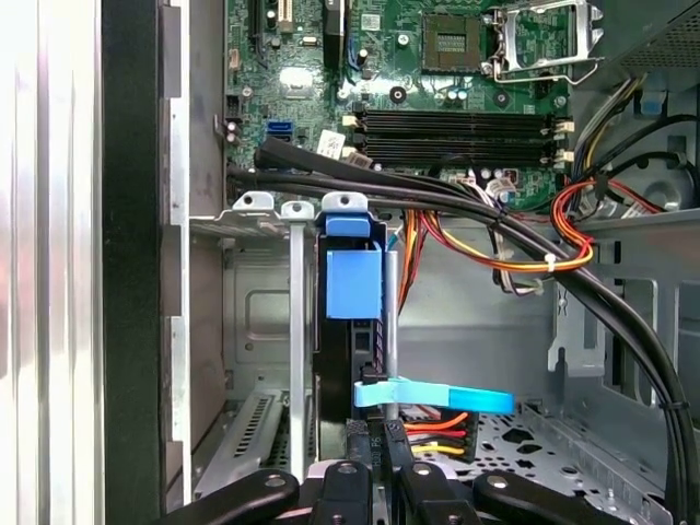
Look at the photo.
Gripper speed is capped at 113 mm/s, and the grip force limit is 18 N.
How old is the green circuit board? I can't tell the board's age from the photo.
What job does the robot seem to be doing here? It seems to be taking apart or servicing a desktop computer, with the gripper reaching inside the open case.
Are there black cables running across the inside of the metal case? Yes, a bundle of black cables runs across it.
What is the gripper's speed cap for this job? 113 mm/s
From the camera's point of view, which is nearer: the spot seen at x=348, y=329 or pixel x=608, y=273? The spot seen at x=348, y=329
